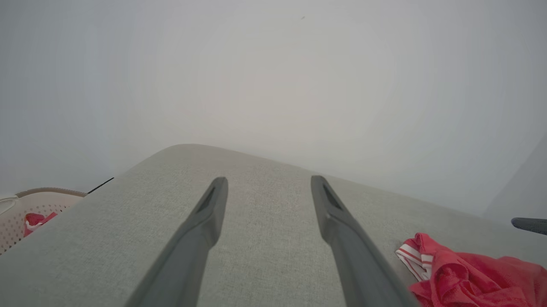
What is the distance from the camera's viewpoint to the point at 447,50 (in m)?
0.485

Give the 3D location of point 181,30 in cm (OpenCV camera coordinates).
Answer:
(-23.7, -30.2, 53.9)

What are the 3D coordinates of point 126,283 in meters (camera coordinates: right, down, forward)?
(-0.152, 0.143, 0.210)

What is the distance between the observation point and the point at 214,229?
8.1 cm

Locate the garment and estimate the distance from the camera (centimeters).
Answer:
(470,277), 23.1 centimeters

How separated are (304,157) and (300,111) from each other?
14.4 cm

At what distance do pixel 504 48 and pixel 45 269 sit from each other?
90.3cm

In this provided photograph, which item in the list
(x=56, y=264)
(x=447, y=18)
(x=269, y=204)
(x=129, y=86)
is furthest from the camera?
(x=129, y=86)

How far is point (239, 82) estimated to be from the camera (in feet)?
1.879

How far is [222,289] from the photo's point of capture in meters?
0.221

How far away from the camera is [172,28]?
21.26 inches

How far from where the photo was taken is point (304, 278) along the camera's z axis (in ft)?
0.797

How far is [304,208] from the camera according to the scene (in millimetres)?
349

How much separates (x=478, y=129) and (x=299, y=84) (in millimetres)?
506

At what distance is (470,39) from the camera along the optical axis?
465 millimetres

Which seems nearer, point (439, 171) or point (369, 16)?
point (369, 16)

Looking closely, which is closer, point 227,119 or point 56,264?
point 56,264

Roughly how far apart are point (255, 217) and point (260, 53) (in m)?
0.411
